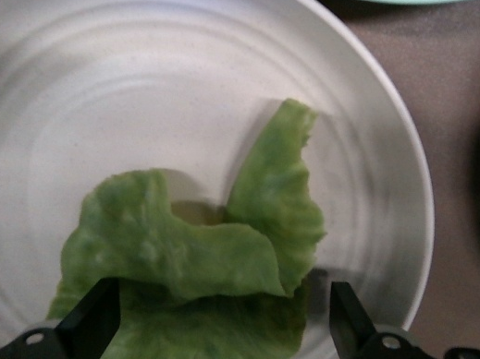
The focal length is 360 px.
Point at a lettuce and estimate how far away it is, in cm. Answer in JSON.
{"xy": [198, 280], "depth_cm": 12.2}
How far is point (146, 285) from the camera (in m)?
0.131
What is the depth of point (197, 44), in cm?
11.8
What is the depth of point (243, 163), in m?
0.128
